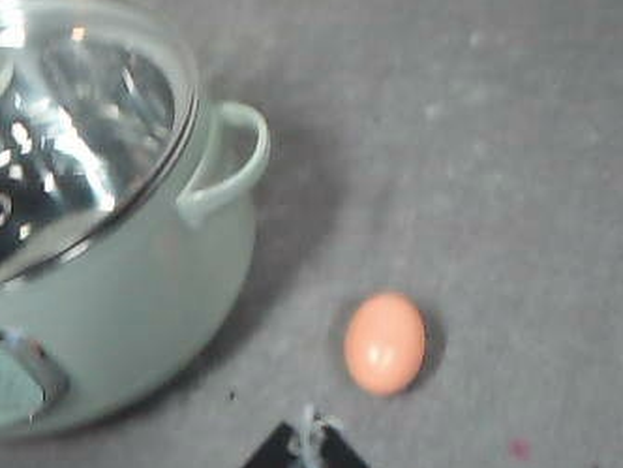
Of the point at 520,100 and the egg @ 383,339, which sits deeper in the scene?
point at 520,100
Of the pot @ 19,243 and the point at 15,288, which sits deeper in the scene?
pot @ 19,243
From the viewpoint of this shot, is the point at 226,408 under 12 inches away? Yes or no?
no
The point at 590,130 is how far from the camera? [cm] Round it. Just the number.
55
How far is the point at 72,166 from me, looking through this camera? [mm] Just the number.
530
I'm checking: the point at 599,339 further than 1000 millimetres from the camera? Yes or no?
no
